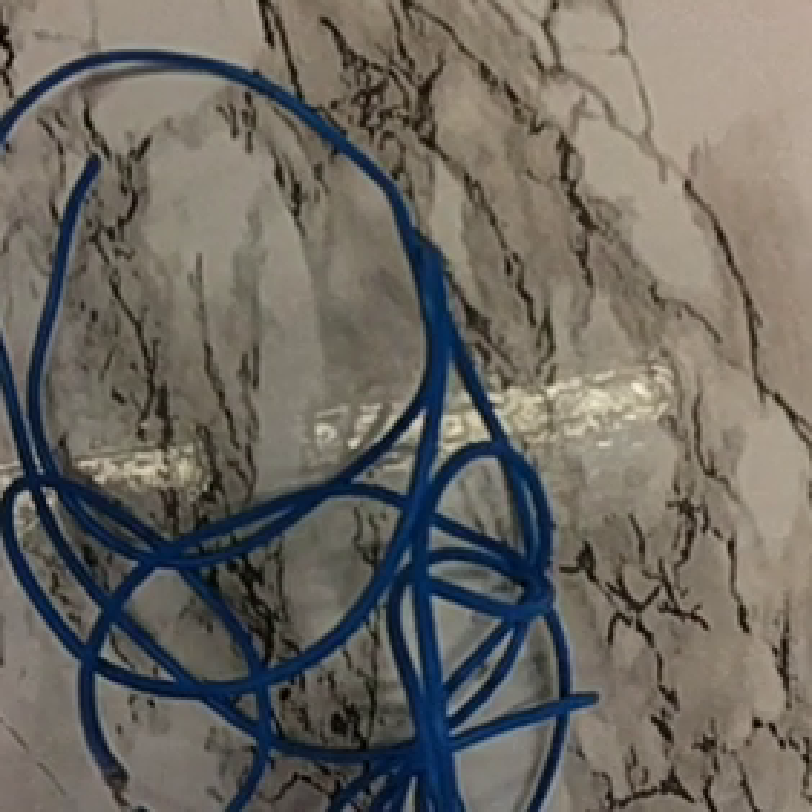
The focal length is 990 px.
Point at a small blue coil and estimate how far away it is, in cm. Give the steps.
Position in the image: (410, 773)
Edge pixels: (3, 542), (531, 469)
Apparent size = sqrt((531 - 3)^2 + (542 - 469)^2) = 533 px
Real size ≈ 8.0 cm
Depth = focal length * real size / apparent size = 990 * 8.0 / 533 = 14.9 cm
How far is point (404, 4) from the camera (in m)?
0.15
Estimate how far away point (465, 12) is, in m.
0.15
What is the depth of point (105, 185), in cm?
14.4
